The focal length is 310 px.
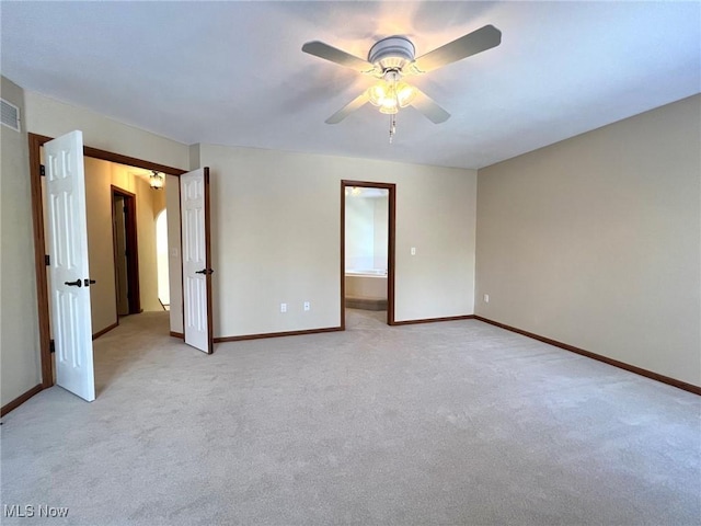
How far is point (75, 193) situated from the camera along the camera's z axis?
2316mm

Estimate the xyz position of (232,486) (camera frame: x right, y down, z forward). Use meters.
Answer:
(-0.61, 1.15, 1.59)

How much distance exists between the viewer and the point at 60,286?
8.32ft

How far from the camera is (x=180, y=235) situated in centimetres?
392

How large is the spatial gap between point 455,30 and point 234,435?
275 centimetres

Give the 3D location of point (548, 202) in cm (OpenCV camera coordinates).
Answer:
(244, -75, 382)

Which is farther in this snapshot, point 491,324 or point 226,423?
point 491,324

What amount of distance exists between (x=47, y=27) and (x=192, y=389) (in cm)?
254

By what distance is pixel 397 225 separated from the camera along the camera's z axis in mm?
4609

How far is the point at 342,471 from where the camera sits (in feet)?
5.57

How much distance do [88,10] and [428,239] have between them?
423cm

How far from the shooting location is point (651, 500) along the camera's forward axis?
1521 mm

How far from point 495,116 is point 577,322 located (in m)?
2.45

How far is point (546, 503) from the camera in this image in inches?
59.0

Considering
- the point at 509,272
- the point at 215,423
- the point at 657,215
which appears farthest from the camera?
the point at 509,272

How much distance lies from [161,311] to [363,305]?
375 centimetres

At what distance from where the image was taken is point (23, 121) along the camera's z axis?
7.85 feet

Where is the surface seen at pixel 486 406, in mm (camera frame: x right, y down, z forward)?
(1044, 1094, 2371)

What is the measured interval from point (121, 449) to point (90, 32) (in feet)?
7.86

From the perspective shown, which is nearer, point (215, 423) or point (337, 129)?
point (215, 423)

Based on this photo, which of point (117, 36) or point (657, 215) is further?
point (657, 215)

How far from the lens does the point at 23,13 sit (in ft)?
5.18

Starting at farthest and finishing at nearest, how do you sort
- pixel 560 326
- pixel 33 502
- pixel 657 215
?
pixel 560 326, pixel 657 215, pixel 33 502
